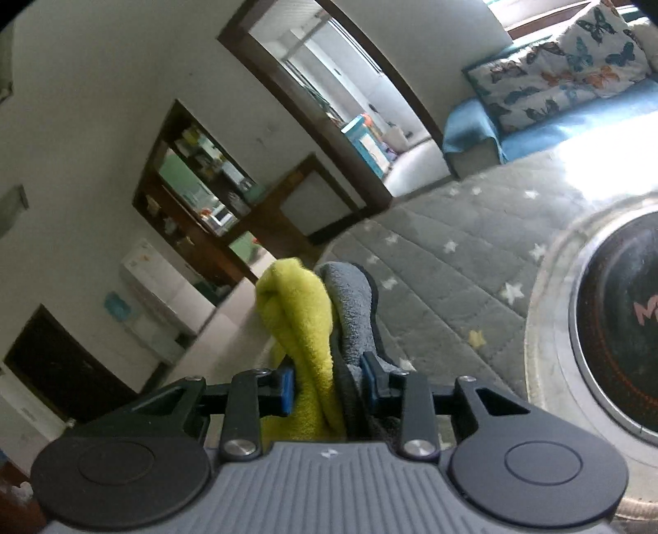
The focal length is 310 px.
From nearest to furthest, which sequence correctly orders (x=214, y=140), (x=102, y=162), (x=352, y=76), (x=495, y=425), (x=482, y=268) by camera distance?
(x=495, y=425), (x=482, y=268), (x=214, y=140), (x=102, y=162), (x=352, y=76)

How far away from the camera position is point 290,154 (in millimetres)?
2201

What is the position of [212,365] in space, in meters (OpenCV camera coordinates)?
(-1.125, 0.756, 2.706)

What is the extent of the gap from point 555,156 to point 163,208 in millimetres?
4079

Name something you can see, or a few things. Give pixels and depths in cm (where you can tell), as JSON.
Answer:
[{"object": "cloth", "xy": [304, 328], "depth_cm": 11.8}, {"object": "butterfly-print cushion", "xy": [576, 61]}, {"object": "dish", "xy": [551, 328], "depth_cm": 17.1}]

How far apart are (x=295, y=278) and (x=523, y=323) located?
17.2 centimetres

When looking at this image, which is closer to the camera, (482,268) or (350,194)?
(482,268)

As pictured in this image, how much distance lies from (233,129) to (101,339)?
2.988 m

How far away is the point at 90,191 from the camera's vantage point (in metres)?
2.843

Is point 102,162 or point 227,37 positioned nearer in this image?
point 227,37

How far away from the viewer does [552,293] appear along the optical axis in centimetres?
18.8

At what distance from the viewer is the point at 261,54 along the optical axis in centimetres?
173.4

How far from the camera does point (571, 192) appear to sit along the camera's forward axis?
0.231 meters

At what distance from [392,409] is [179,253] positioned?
14.271 feet

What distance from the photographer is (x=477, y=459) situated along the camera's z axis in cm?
5.0

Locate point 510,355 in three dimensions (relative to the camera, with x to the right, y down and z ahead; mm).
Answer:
(125, 48, 182)

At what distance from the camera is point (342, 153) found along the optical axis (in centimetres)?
209.9

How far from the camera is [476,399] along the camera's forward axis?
0.075 m
